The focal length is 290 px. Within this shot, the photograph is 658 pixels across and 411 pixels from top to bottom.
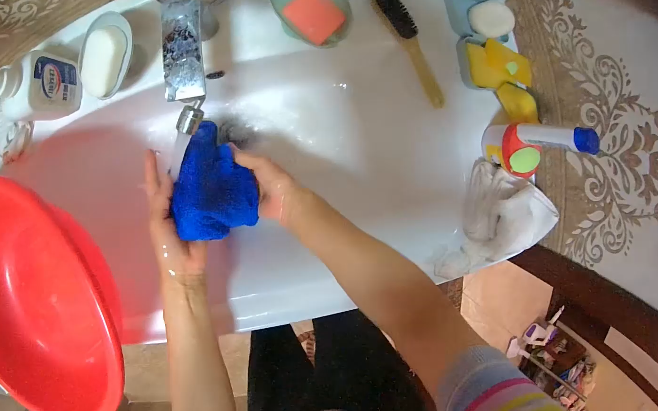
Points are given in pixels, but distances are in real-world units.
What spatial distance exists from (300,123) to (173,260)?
0.323 m

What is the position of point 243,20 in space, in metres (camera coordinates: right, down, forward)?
(-0.104, -0.254, 0.326)

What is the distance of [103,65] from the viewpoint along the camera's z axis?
222 mm

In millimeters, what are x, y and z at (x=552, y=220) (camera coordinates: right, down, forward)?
(389, 14, 391)

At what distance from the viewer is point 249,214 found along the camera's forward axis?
1.246 feet

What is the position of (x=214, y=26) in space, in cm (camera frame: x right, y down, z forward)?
(-13.5, -23.4, 30.1)

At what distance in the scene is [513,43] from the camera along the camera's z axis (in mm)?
377

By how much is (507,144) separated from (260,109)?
1.332 ft

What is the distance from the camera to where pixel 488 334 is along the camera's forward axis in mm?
1740

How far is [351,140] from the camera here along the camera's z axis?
0.490 meters

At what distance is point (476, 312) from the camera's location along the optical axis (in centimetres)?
161.0

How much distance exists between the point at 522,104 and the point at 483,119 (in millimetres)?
74

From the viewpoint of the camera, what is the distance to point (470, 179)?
42.2 cm

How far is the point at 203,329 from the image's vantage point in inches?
11.20

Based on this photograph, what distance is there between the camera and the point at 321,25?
0.296 m
